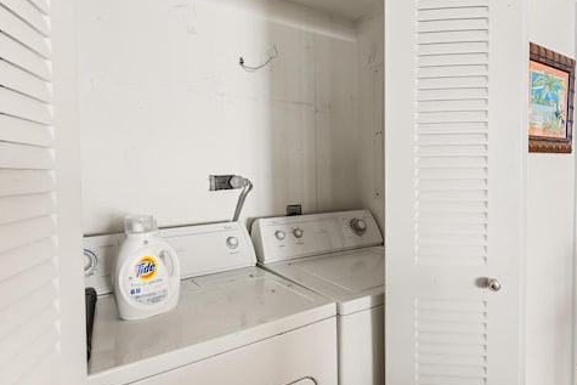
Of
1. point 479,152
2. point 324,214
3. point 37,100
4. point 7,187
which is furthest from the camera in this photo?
point 324,214

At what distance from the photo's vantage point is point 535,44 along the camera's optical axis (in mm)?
1539

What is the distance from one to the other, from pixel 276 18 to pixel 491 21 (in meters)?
1.19

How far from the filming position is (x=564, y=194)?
1.76m

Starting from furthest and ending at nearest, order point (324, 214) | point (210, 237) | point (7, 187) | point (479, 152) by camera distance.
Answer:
point (324, 214) > point (210, 237) > point (479, 152) > point (7, 187)

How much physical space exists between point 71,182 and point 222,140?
4.02ft

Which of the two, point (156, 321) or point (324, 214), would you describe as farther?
point (324, 214)

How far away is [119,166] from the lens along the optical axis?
1.60 metres

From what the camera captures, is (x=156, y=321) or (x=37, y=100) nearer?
(x=37, y=100)

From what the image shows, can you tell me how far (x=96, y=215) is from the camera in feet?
5.06

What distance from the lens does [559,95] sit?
169cm

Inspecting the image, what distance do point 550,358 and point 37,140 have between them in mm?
2225

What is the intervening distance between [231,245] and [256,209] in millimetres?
301

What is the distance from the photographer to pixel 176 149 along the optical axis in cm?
173

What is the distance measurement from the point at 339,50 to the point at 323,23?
0.18m

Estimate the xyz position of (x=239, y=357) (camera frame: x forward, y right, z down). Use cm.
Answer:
(107, -14, 49)

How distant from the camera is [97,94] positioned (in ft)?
5.05

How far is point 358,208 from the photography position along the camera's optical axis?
2284mm

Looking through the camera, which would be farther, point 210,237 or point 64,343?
point 210,237

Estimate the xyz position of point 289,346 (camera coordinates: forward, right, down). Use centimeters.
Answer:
(116, 1, 49)

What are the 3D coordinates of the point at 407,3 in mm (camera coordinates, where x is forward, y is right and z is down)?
(1145, 391, -622)

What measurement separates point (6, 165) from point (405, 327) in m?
1.20

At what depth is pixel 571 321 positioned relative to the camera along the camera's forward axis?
1.83m
